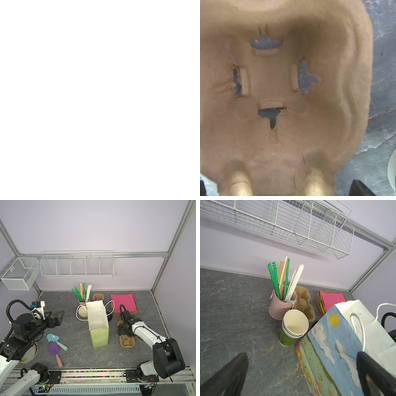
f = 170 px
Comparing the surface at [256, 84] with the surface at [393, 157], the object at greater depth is the surface at [393, 157].
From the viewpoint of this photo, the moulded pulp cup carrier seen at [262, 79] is 11.9 centimetres away.
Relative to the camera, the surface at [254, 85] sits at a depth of 11.9 centimetres.
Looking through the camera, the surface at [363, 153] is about 15.1 centimetres away.
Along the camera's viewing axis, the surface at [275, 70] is 11.9 centimetres out.
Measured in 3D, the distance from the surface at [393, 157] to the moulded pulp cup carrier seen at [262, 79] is 12.3 centimetres.
